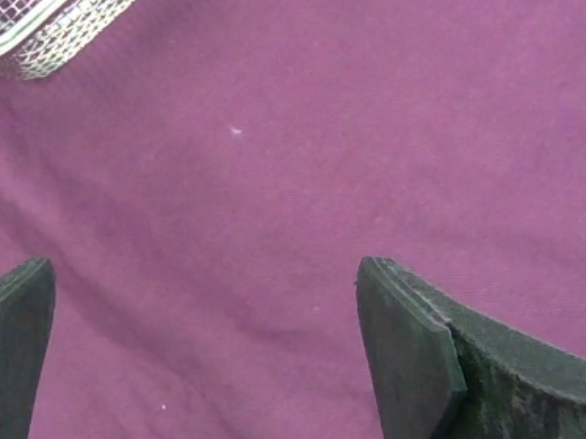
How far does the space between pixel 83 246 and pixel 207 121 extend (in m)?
0.08

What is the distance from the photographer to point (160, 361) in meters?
0.28

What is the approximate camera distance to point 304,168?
0.29 meters

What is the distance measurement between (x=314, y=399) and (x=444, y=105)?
0.482 feet

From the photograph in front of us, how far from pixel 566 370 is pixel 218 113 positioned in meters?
0.22

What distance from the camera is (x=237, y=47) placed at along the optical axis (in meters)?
0.29

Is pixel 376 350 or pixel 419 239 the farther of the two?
pixel 419 239

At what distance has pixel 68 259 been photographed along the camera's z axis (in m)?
0.28

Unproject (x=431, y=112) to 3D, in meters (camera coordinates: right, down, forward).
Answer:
(0.064, -0.050, 0.291)

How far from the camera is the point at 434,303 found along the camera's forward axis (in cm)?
11.4

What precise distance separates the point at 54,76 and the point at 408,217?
0.584ft

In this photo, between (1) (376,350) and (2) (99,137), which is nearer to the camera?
(1) (376,350)

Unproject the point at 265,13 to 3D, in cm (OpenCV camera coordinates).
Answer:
(-1.3, -9.7, 28.7)

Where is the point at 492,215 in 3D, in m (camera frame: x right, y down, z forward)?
(0.091, -0.002, 0.292)

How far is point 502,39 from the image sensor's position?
0.964ft

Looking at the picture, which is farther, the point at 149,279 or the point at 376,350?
the point at 149,279

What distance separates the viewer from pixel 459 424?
90mm

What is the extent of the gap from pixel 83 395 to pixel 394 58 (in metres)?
0.21

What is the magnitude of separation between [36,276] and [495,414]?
0.10 m

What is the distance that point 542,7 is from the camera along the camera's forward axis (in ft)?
0.97

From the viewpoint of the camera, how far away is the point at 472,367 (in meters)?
0.09
